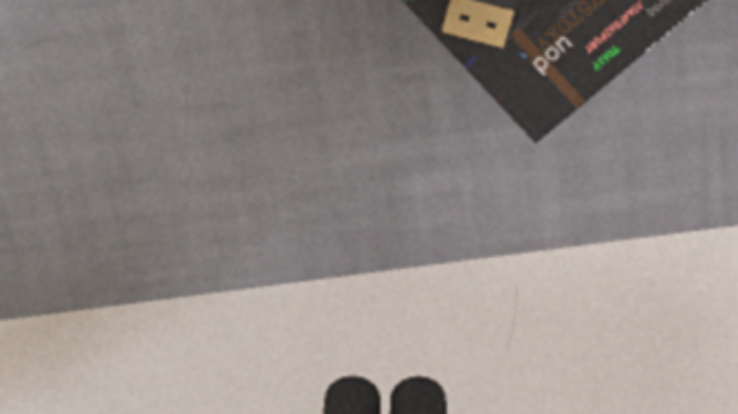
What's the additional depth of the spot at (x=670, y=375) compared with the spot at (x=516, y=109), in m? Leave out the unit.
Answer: 0.060
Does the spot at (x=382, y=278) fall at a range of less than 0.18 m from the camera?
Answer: no
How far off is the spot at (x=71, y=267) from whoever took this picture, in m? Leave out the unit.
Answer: 0.333
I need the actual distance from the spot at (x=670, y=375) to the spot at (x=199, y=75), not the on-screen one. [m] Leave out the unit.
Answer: 0.156
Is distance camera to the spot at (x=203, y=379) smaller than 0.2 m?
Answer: no
